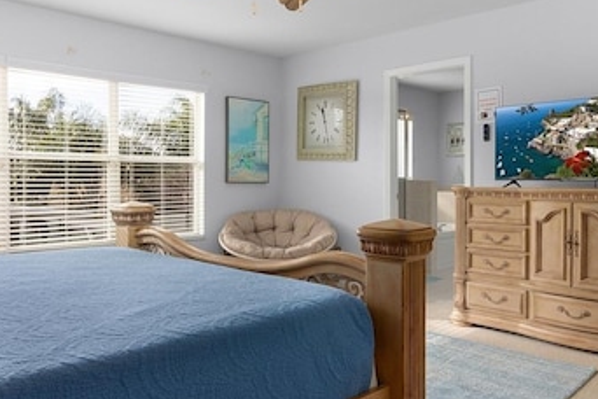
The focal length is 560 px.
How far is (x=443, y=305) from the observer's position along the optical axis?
5047mm

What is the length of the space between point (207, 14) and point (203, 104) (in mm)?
1095

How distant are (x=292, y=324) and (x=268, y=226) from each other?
4.15 meters

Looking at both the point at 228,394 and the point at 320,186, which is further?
the point at 320,186

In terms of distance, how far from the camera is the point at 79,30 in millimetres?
4455

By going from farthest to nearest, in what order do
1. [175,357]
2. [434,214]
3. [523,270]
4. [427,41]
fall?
[434,214] > [427,41] > [523,270] > [175,357]

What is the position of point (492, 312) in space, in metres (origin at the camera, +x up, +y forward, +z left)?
(-0.82, 4.17, -1.39)

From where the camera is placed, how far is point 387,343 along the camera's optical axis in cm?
199

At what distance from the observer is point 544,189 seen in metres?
3.93

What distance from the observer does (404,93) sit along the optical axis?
7.94 m

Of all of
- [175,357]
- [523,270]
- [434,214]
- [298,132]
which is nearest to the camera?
[175,357]

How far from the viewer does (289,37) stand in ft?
17.4

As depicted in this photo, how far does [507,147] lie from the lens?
421 cm

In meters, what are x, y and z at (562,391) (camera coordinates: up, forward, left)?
(-0.99, 3.00, -1.35)

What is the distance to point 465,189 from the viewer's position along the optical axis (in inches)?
168

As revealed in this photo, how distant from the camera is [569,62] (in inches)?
167

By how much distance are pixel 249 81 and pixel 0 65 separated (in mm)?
2467

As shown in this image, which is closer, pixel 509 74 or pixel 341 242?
pixel 509 74

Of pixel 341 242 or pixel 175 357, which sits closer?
pixel 175 357

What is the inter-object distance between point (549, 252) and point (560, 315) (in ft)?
1.38

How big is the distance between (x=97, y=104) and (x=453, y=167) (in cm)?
556

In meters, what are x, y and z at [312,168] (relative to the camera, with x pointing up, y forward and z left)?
(0.32, 5.91, -0.12)

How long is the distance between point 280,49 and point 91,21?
1960 mm
